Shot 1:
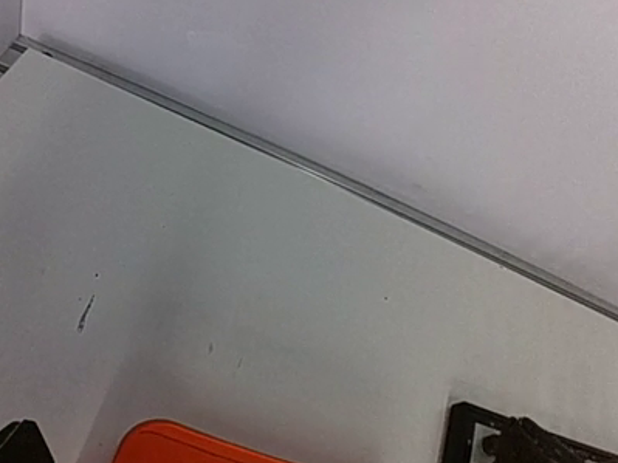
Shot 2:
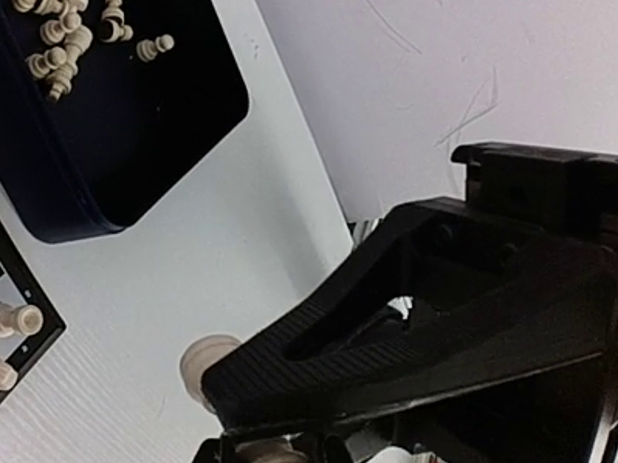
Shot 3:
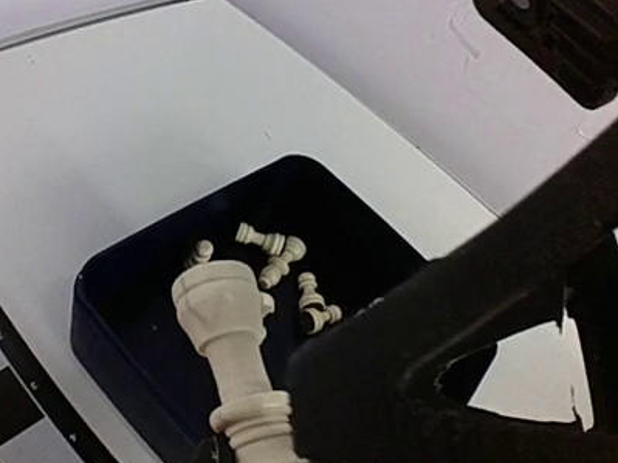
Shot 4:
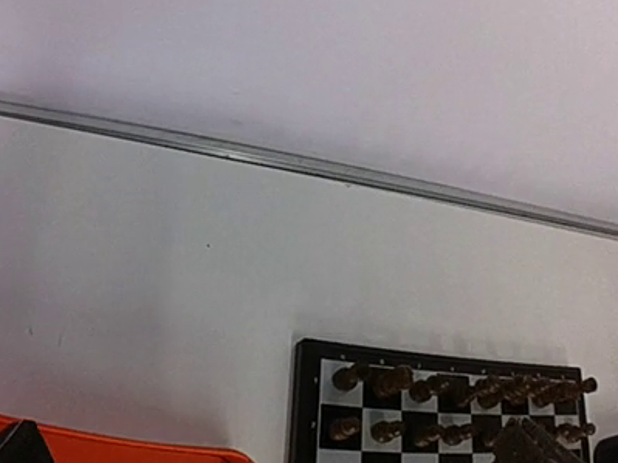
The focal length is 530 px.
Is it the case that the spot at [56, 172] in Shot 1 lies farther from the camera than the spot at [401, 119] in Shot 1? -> no
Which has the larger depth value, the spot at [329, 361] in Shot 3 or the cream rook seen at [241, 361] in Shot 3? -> the cream rook seen at [241, 361] in Shot 3
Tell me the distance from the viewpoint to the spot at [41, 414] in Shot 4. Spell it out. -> thirty centimetres
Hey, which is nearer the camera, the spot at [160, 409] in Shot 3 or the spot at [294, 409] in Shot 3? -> the spot at [294, 409] in Shot 3
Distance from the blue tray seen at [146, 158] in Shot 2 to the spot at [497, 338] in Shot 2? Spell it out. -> thirty-one centimetres
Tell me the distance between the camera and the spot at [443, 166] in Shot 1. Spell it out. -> forty-five centimetres
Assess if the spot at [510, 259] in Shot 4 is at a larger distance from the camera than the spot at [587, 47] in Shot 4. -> yes
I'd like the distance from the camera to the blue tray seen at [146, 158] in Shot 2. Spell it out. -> thirty-five centimetres
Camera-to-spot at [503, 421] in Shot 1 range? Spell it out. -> thirty-eight centimetres
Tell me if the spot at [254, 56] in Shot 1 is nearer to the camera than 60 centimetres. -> yes
